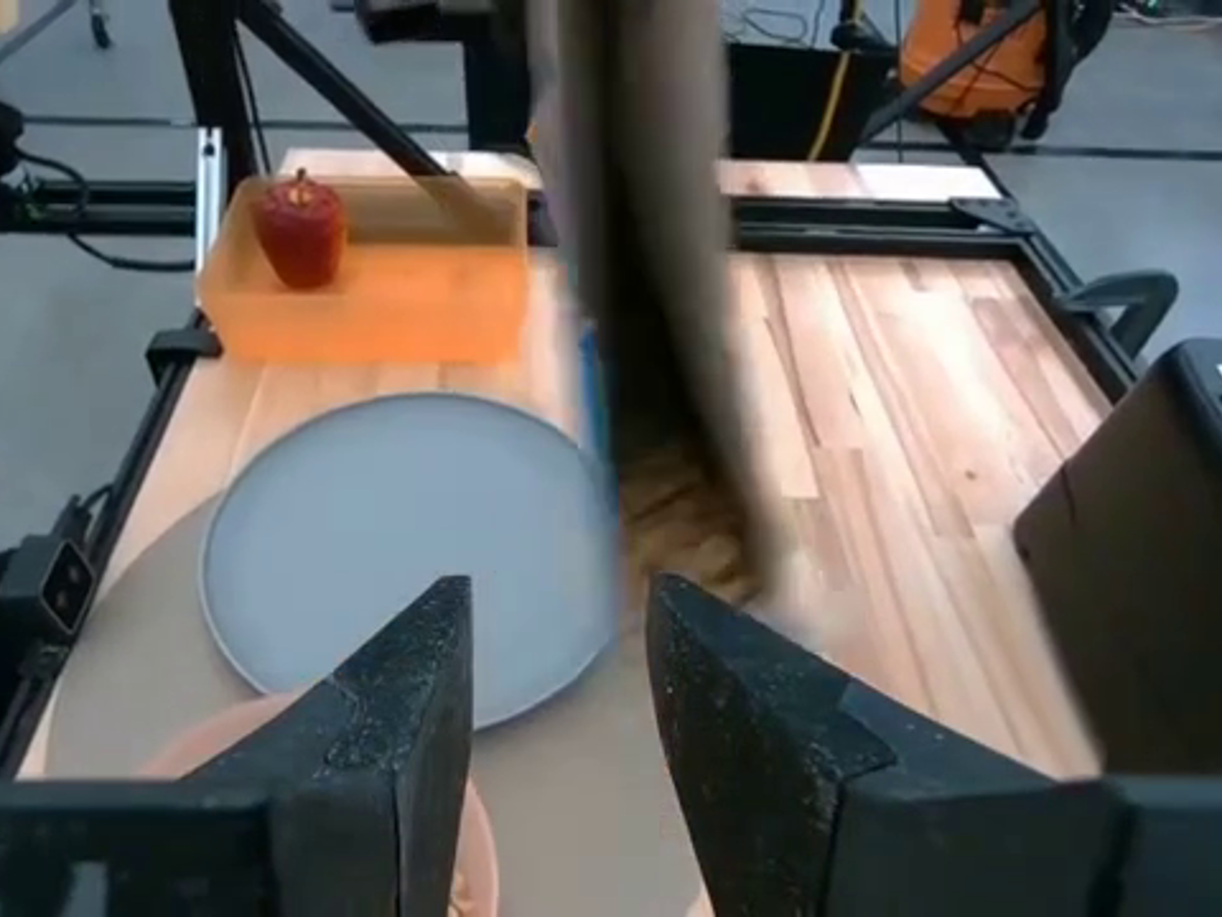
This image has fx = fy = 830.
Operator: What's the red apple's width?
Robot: 3.0 in.
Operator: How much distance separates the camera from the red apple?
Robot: 26.8 in.
